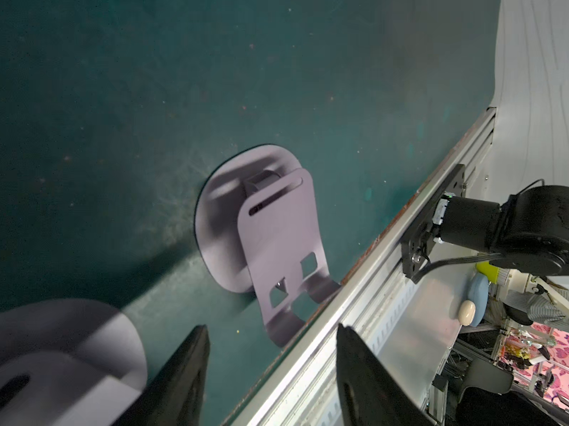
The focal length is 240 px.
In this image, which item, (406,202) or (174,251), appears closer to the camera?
(174,251)

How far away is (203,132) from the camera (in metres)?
0.113

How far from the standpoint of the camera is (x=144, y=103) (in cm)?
9.4

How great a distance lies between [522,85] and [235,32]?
23.06 inches

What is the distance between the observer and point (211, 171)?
0.120 meters

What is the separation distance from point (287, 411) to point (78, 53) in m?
0.265

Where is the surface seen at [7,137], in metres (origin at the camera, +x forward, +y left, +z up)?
(0.072, 0.089, 0.023)

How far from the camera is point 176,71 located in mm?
100

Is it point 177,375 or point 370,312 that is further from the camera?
point 370,312

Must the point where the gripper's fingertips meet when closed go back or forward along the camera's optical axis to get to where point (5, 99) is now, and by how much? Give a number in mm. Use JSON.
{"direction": "back", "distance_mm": 27}

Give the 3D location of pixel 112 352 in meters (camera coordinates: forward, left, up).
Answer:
(0.107, 0.078, -0.059)

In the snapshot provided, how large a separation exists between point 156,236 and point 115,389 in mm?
58

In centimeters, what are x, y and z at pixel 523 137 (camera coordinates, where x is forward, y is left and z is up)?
(48.9, -47.2, 14.0)

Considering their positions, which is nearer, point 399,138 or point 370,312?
point 399,138

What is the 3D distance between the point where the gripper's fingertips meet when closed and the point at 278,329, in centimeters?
5.1

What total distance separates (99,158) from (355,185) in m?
0.181

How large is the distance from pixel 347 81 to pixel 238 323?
17.5 centimetres

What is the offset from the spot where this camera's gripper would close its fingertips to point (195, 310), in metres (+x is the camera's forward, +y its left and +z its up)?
(0.034, 0.045, -0.003)

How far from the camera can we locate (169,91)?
10.0cm

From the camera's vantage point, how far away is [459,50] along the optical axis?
12.00 inches

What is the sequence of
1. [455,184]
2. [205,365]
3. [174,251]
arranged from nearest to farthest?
1. [205,365]
2. [174,251]
3. [455,184]

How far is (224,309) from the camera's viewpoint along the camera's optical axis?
144 millimetres

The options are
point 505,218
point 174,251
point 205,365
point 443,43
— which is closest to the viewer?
point 205,365

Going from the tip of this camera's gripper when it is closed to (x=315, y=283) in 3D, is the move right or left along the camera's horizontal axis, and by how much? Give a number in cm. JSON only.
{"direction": "right", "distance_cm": 2.4}

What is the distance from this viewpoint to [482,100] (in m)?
0.411

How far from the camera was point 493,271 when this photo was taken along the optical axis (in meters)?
0.627

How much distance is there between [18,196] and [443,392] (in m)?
0.797
